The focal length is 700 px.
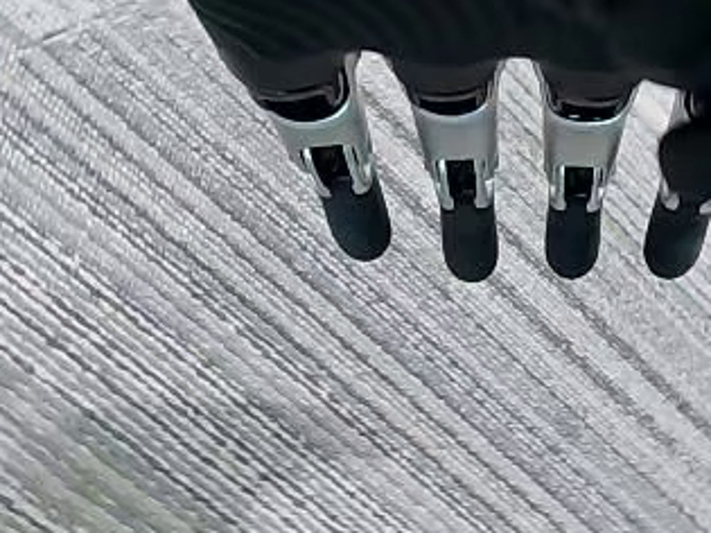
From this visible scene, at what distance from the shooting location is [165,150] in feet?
1.22

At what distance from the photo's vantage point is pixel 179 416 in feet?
1.01

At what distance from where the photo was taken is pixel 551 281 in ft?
1.40

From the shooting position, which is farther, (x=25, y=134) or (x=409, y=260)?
(x=409, y=260)

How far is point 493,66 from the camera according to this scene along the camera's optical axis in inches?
5.46

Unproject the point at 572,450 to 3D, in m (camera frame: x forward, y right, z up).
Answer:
(0.373, 0.119, -0.101)

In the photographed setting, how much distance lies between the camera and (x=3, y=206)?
329 mm

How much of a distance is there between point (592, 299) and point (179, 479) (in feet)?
0.88

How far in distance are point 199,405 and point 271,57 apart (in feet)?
0.76

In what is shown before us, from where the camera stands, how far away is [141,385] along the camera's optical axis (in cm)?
30.9

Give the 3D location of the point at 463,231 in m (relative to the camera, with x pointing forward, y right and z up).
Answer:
(0.176, 0.026, 0.009)

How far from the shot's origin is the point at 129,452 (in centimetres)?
29.2

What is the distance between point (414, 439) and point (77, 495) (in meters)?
0.14

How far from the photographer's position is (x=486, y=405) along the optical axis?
0.37m

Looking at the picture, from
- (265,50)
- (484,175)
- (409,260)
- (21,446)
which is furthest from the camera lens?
(409,260)

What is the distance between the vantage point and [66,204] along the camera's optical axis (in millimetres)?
340

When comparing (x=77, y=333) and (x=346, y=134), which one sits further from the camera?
(x=77, y=333)

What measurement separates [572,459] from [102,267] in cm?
24.6

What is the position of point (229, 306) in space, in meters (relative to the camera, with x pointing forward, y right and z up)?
(0.343, -0.055, -0.019)

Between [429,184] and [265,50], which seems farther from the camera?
[429,184]

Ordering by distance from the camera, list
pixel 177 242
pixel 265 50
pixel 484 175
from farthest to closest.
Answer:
1. pixel 177 242
2. pixel 484 175
3. pixel 265 50

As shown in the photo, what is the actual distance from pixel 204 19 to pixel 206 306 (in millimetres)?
246

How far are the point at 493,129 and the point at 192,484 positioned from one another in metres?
0.20
